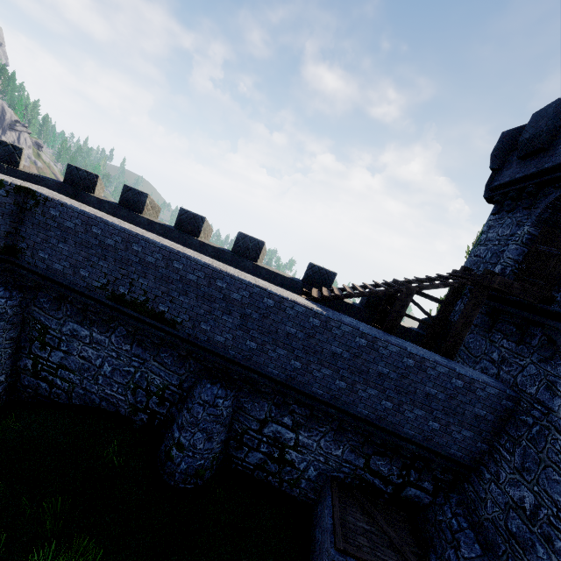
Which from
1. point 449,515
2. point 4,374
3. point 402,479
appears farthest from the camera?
point 4,374

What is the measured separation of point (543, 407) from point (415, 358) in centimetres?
319

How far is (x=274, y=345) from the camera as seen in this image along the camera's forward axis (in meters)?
8.82

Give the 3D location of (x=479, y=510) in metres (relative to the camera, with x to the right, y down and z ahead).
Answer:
(5.60, 6.46, 7.88)

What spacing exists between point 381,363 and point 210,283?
5782 millimetres

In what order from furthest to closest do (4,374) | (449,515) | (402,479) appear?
(4,374)
(402,479)
(449,515)

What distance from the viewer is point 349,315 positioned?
12.4 m

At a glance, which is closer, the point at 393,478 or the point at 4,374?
the point at 393,478

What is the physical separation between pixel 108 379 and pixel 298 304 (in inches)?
301

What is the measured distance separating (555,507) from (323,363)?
5.90 meters

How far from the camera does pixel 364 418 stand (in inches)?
341

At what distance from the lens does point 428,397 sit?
841 centimetres

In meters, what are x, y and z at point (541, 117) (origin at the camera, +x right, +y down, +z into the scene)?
(10.12, -6.31, 10.89)

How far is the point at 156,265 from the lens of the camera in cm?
899

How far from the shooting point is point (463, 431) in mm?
8398

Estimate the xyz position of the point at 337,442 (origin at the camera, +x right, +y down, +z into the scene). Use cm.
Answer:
(194, 545, 946)

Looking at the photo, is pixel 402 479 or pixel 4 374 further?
pixel 4 374

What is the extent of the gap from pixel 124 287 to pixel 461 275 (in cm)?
1120

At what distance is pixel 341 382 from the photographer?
28.5 feet

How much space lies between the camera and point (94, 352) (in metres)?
10.2

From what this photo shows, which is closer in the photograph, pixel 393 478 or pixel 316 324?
pixel 316 324

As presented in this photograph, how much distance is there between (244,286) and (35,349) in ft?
28.2

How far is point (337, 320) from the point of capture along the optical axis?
334 inches
